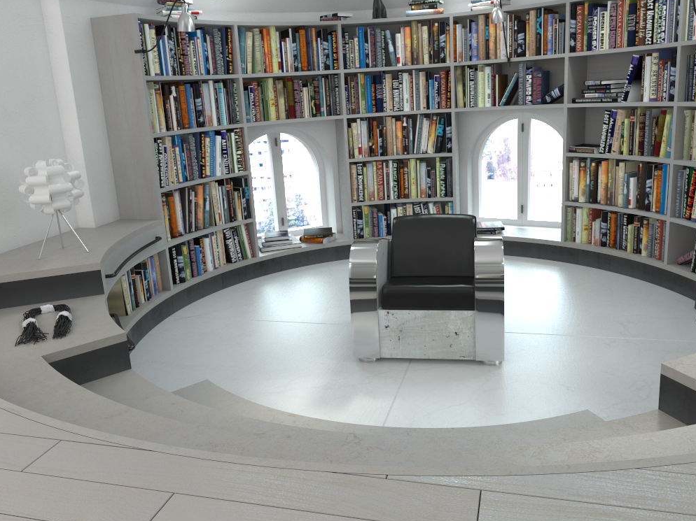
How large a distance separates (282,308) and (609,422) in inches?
106

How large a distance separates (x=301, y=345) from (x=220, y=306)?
1031mm

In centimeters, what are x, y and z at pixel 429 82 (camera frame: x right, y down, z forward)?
(70, -154, 532)

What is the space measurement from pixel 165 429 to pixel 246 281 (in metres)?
3.28

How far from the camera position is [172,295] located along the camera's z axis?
4456 mm

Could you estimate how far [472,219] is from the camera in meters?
3.74

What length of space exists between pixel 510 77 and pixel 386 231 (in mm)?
1724

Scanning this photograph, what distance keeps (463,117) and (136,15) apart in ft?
9.63

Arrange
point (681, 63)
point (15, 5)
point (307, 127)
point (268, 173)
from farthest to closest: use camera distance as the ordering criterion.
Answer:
point (268, 173)
point (307, 127)
point (681, 63)
point (15, 5)

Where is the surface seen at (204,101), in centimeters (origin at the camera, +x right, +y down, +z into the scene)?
(-109, -121, 468)

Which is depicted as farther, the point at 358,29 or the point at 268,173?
the point at 268,173

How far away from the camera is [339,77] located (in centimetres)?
525

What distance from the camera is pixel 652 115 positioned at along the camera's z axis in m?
4.33

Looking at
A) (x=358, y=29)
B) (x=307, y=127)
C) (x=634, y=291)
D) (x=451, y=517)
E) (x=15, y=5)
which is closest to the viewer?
(x=451, y=517)

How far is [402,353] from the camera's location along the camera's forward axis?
343 cm

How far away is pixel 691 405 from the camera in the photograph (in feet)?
6.68

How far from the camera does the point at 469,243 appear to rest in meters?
3.68

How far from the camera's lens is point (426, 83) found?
535 cm

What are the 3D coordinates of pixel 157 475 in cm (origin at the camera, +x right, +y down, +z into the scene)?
(-41, 47, 137)

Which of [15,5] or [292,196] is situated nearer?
[15,5]

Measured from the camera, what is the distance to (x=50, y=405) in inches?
82.3

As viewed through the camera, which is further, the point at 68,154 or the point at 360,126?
the point at 360,126

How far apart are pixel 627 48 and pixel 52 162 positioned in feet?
12.5
